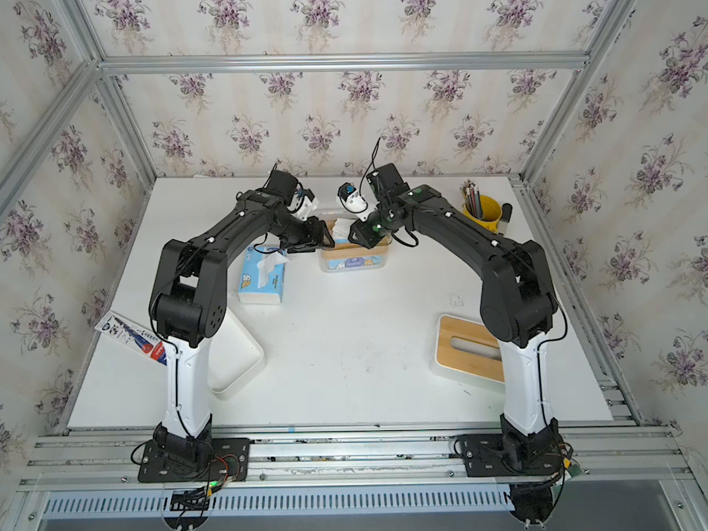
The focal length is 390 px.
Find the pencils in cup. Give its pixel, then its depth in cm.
(470, 192), 97.0 cm
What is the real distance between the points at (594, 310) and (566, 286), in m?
0.086
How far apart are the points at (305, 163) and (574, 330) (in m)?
0.834
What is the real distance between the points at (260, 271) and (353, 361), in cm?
29.5
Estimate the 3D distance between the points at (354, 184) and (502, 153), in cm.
61.9
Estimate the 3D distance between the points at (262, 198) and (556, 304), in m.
0.508
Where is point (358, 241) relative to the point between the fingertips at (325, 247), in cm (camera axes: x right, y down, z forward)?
7.7, -1.7, -4.1
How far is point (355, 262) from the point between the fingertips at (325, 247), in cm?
9.1
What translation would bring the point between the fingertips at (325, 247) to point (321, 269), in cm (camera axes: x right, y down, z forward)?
-1.0, 6.2, 6.7
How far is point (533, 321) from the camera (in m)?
0.558
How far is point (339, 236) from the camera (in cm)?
99.6
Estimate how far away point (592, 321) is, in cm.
98.7
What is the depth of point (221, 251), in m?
0.569
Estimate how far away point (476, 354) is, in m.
0.840
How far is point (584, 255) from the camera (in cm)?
104.2
